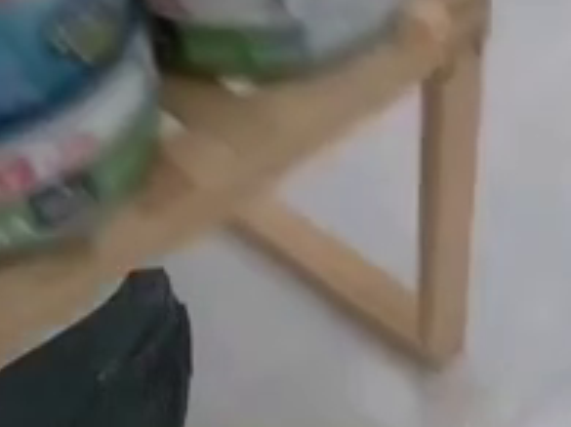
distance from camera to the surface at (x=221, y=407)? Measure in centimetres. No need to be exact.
38 centimetres.
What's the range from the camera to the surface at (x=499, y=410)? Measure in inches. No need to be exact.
15 inches.
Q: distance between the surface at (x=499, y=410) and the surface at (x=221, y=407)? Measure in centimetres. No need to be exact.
11 centimetres.
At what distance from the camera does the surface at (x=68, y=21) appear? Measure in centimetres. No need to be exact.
18 centimetres.
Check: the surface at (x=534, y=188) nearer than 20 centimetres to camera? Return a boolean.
False
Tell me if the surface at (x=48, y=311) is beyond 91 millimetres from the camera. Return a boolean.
True
